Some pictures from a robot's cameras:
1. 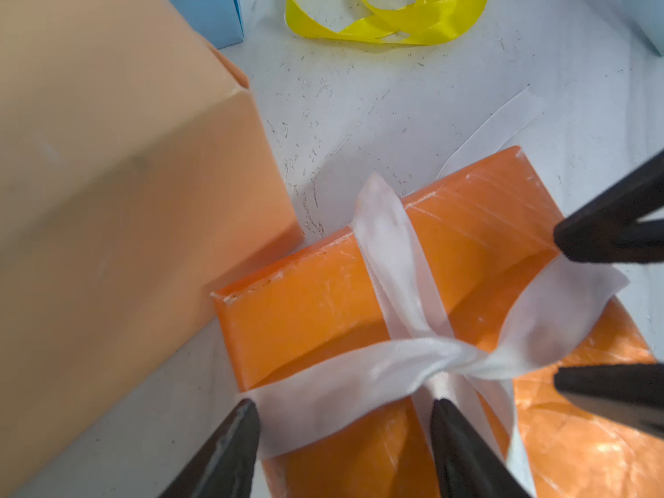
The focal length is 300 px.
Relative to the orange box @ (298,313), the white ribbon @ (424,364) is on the right in the image.
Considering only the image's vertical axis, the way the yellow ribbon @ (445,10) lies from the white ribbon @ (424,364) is up.
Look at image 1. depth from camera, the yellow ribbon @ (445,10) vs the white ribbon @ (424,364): farther
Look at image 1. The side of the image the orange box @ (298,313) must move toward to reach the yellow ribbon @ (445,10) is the right.
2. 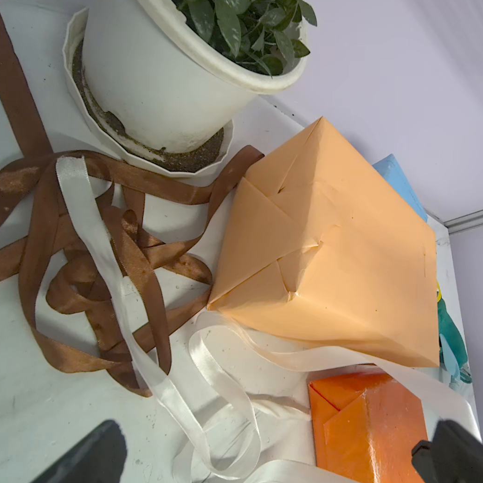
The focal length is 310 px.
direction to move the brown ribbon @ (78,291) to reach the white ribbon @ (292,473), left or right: right
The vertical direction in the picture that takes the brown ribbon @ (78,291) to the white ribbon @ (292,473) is down.
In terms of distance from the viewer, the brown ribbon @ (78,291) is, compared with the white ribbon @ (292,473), closer.
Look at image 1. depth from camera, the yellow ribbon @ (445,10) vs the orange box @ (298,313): farther
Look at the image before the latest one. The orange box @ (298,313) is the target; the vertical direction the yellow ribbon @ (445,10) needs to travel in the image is down.
